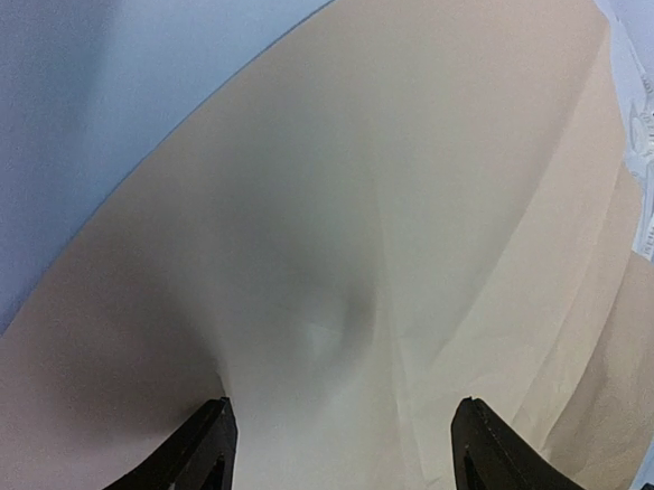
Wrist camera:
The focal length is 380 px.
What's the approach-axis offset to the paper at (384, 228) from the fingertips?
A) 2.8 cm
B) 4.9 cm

B

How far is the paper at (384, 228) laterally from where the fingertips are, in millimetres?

11 mm to the right

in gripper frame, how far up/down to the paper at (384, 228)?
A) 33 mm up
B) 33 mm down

A

